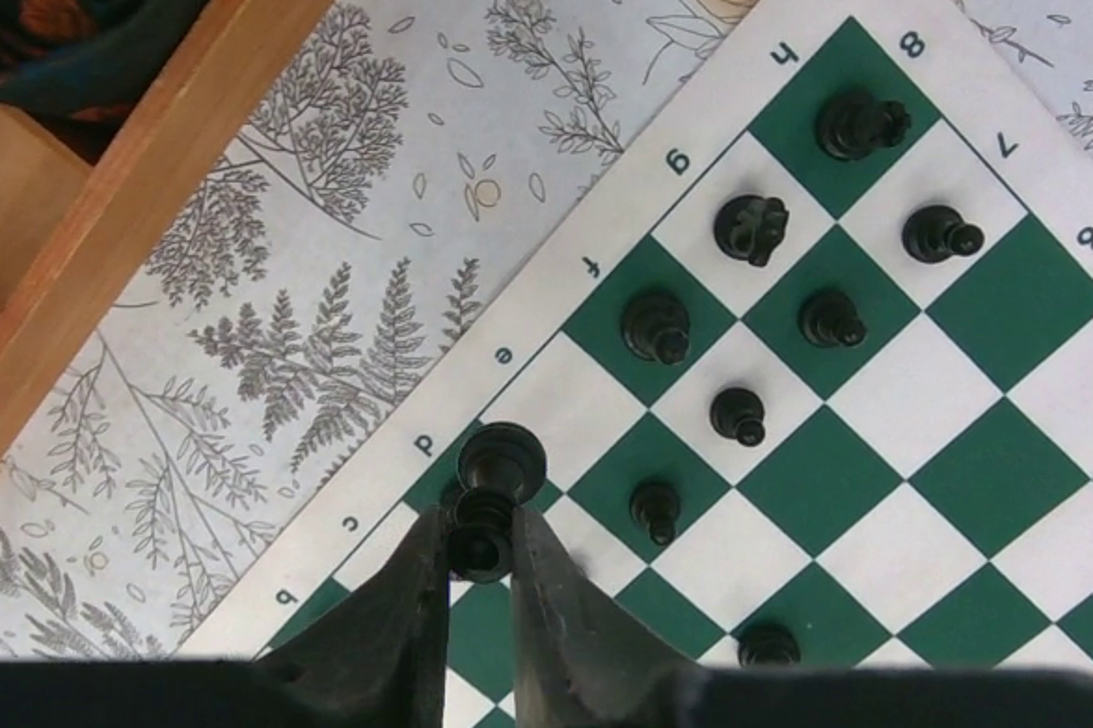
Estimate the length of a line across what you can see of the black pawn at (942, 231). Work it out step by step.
Real size ≈ 1.9 cm
Endpoints: (904, 240), (975, 225)
Size in pixels = √((975 − 904)² + (240 − 225)²) = 73 px
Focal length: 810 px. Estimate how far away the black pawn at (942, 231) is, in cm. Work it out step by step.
Depth = focal length × real size / size in pixels = 810 × 1.9 / 73 = 21.1 cm
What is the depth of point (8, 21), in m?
0.175
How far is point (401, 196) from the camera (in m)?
0.229
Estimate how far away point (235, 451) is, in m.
0.257
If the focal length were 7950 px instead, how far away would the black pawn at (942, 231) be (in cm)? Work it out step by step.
Depth = focal length × real size / size in pixels = 7950 × 1.9 / 73 = 206.9 cm
